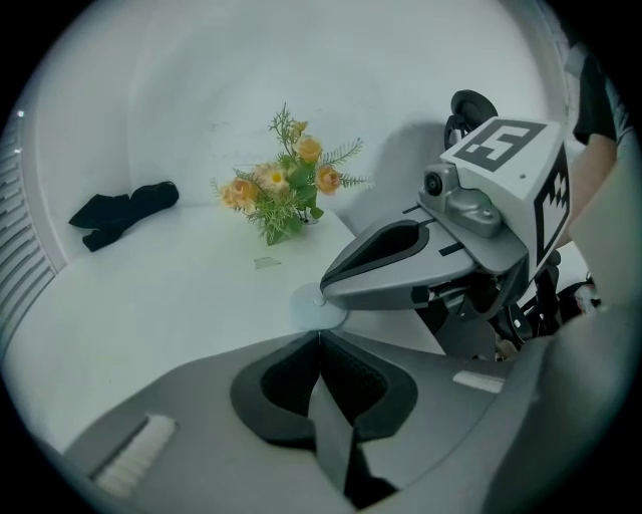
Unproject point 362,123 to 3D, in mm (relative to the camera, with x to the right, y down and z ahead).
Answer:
(110, -349, 316)

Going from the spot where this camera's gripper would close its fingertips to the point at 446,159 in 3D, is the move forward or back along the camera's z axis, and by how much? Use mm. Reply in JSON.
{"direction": "back", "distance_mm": 26}

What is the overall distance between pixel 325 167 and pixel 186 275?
222mm

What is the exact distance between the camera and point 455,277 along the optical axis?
6.5cm

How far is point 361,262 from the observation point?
125mm

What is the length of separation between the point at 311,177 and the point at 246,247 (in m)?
0.136

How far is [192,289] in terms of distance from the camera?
128 mm

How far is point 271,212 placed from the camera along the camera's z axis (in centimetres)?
19.7

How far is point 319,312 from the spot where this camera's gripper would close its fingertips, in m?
0.016

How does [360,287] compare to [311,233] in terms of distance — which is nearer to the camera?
[360,287]

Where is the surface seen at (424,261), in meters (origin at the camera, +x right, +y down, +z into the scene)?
(0.062, 0.003, 0.080)

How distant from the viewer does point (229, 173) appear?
0.322 metres

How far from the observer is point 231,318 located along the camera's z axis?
0.375ft

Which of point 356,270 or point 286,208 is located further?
point 286,208

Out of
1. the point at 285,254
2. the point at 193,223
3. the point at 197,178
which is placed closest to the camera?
the point at 285,254

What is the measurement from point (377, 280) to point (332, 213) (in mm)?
335

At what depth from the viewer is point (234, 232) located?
0.779ft

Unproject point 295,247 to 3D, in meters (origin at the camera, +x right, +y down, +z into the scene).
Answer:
(-0.038, -0.014, 0.223)

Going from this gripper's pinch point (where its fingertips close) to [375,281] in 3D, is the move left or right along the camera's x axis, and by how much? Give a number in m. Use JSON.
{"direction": "right", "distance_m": 0.027}

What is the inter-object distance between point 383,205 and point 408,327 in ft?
1.383

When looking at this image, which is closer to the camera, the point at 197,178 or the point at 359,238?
the point at 359,238

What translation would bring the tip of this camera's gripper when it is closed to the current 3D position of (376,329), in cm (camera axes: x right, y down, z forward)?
(4.3, 1.3, 1.6)

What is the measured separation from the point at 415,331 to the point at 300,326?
11.2 cm

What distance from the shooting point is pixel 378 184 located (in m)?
0.418

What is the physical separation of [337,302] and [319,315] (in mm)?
19

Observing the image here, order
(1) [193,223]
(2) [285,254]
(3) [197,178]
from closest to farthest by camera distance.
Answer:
1. (2) [285,254]
2. (1) [193,223]
3. (3) [197,178]

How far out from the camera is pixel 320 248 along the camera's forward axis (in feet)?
0.761
